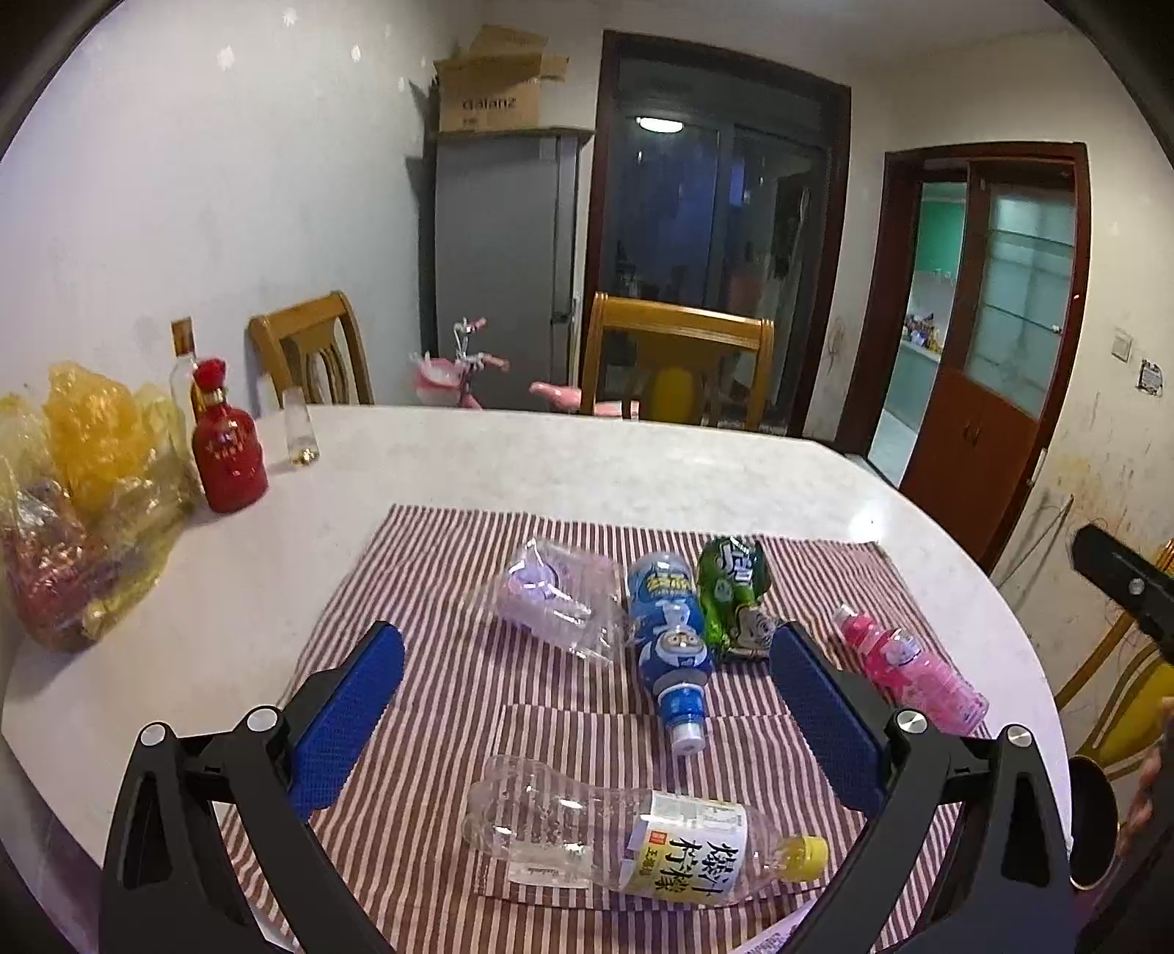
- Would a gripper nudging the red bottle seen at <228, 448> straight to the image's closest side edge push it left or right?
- left
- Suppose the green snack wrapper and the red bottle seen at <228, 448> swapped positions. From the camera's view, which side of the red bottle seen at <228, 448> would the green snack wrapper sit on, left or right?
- left
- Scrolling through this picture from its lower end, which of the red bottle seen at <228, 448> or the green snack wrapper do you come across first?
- the green snack wrapper
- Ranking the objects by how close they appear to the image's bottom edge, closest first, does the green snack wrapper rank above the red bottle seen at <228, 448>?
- yes
